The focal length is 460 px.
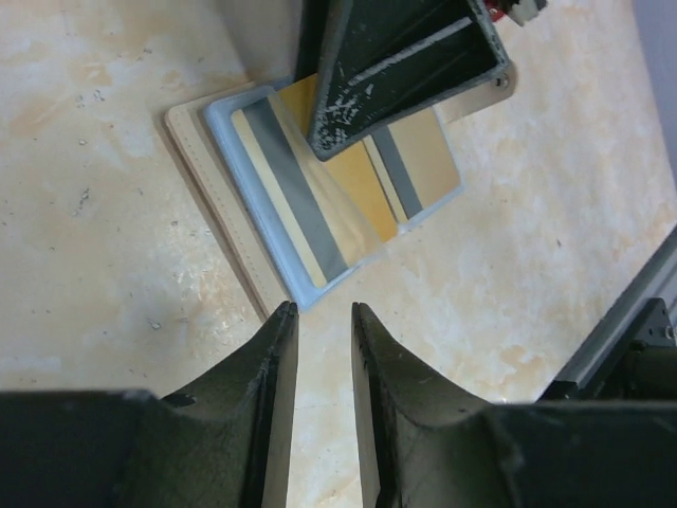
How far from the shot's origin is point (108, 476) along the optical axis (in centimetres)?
3.2

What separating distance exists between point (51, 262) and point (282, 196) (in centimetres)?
9.2

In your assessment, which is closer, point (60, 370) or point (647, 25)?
point (60, 370)

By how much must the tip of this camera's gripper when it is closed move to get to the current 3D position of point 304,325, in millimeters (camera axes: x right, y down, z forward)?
(-11, 14, 66)

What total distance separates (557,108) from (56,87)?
1.194 ft

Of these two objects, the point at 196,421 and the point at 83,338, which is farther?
the point at 83,338

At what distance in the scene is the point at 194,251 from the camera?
18.5cm

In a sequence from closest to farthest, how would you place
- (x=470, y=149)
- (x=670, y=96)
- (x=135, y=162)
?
(x=135, y=162) → (x=470, y=149) → (x=670, y=96)

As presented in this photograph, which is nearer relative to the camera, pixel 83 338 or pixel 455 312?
pixel 83 338

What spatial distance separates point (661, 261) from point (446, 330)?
35.8cm

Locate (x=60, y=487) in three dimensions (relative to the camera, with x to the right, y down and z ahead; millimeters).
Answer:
(-18, 15, 29)

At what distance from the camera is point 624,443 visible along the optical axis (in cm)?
3.2

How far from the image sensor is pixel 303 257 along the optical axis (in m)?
0.203

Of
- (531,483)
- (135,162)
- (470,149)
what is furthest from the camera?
(470,149)

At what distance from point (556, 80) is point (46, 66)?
371mm

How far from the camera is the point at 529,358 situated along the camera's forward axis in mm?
327

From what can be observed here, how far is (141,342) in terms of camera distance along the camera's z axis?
169 mm

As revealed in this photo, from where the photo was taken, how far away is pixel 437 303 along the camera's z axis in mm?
273

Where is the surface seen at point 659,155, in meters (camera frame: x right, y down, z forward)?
(0.357, -0.110, 0.515)

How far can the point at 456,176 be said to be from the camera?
0.262 meters

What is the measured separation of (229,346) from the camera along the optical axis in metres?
0.191

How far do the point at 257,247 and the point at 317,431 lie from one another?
0.301 feet

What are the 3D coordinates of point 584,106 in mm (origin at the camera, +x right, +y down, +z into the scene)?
(218, -131, 410)

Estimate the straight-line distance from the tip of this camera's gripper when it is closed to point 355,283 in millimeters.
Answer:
88

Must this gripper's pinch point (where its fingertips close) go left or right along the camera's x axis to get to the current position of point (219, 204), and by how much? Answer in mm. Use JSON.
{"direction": "left", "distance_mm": 44}

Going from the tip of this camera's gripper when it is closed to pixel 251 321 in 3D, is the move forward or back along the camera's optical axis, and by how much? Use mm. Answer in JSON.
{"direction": "forward", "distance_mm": 49}

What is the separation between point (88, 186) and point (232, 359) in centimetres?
10.5
